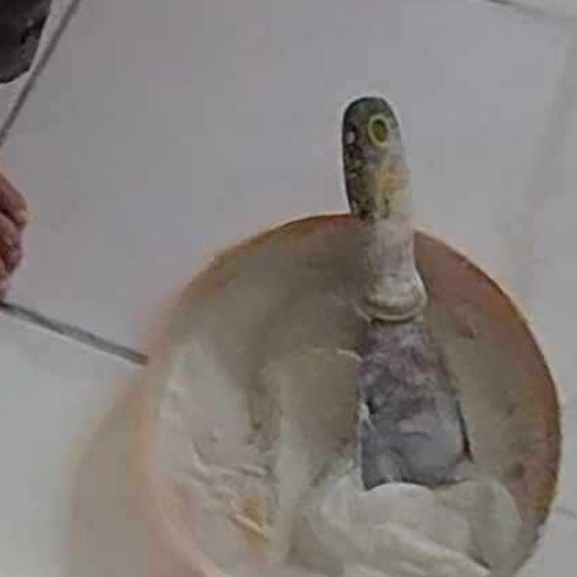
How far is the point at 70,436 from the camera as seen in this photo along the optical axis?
49.9 cm

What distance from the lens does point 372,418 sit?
0.491m

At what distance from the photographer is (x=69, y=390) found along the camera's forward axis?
50.6cm

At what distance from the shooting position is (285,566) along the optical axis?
1.581ft

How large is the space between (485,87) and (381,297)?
19.1 centimetres

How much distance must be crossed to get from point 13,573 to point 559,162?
0.388 meters

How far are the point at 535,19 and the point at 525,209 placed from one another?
131 mm

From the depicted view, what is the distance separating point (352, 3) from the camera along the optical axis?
2.024ft

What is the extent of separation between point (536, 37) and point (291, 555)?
0.357 metres

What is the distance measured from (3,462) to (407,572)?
206 mm

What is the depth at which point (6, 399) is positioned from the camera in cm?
50.3

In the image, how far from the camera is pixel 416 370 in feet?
1.632

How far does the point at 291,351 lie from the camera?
50.1 cm

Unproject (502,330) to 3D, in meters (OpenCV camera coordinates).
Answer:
(0.107, 0.021, 0.502)

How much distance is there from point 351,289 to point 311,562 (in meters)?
0.134

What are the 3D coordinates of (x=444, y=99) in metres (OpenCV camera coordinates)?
(0.095, -0.116, 0.605)

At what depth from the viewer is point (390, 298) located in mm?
488

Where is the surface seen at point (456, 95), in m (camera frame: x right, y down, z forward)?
(0.103, -0.118, 0.606)
